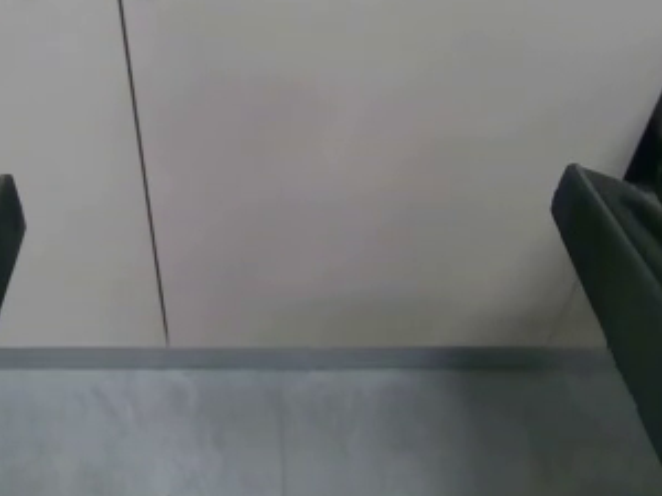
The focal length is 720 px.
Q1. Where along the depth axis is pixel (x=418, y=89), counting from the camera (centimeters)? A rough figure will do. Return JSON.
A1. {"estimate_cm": 54}

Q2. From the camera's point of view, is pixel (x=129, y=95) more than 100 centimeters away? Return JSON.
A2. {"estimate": false}

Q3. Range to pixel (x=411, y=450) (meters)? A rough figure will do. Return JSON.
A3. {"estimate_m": 0.79}

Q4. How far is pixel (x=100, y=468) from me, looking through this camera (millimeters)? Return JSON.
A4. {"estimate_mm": 728}

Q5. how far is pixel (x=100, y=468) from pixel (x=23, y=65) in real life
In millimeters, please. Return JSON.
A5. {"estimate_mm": 434}

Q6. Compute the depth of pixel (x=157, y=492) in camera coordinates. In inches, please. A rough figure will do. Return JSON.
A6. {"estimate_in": 28}

